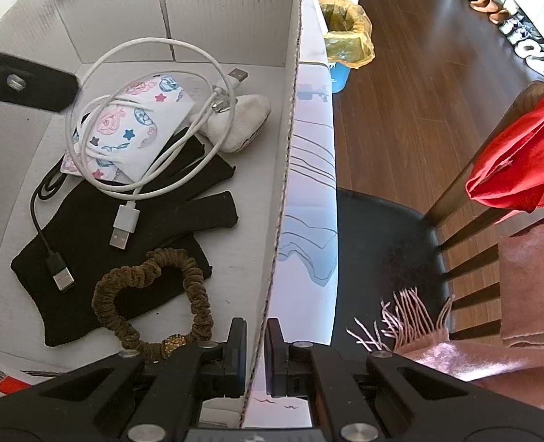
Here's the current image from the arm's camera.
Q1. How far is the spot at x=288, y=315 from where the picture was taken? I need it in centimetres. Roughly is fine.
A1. approx. 21 centimetres

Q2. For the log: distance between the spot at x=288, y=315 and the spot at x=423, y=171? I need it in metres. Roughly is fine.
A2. approx. 1.08 metres

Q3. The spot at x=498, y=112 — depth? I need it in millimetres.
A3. approx. 1318 millimetres

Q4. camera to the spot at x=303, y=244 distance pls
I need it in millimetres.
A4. approx. 228 millimetres

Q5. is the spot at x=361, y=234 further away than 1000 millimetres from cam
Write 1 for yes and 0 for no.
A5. 0

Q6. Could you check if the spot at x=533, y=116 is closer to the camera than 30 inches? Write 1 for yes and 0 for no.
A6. 1

